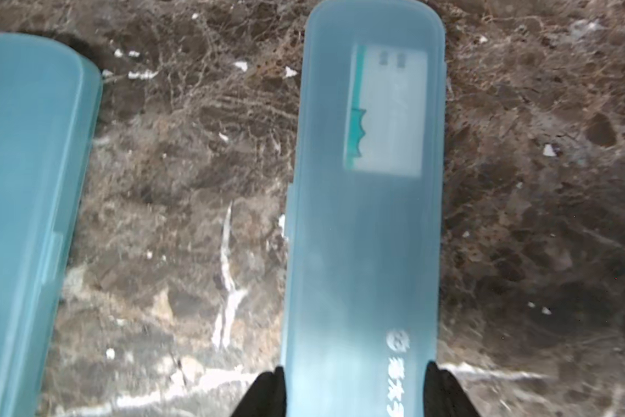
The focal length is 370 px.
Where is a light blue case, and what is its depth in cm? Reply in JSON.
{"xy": [363, 202], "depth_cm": 18.5}
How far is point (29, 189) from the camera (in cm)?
19.4
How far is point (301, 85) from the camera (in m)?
0.200
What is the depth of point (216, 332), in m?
0.200
